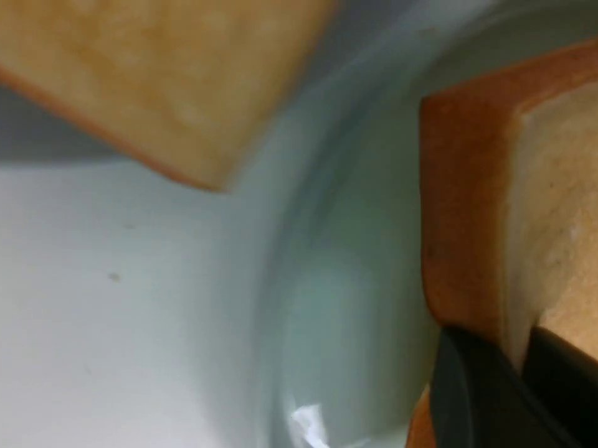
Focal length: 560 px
- Which object has the greater depth, the surface at (526, 391) or the surface at (587, 301)?
- the surface at (587, 301)
- Find the distance between the surface at (258, 168) and the camera.
- around 11.7cm
- Of the surface at (157, 396) and the surface at (543, 204), which one is farther from the camera?
- the surface at (157, 396)
- What distance separates the surface at (433, 299) from the camera?
- around 11.1cm
- What's the range from the camera to the surface at (61, 346)?
- around 10.9cm
